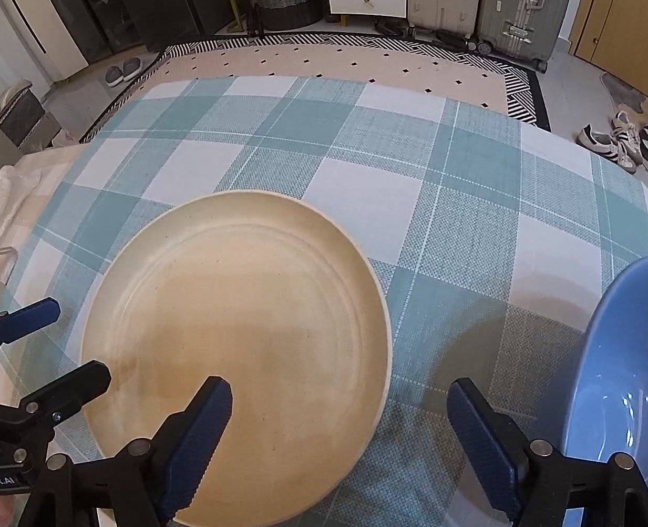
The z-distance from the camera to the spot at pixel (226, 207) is 21 centimeters.
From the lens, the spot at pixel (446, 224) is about 21 centimeters away.
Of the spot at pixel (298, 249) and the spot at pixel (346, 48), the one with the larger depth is the spot at pixel (346, 48).
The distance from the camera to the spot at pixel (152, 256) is 22 centimeters.
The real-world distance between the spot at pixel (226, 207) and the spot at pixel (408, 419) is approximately 18 centimeters.
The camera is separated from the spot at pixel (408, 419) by 16 centimeters.
